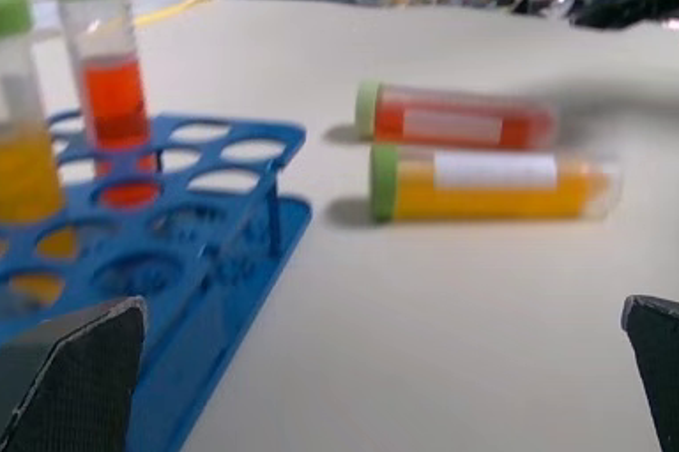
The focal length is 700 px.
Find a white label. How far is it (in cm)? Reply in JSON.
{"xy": [458, 170], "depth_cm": 31.7}
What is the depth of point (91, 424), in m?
0.081
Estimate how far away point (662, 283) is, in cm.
28.3
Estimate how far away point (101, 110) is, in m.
0.288
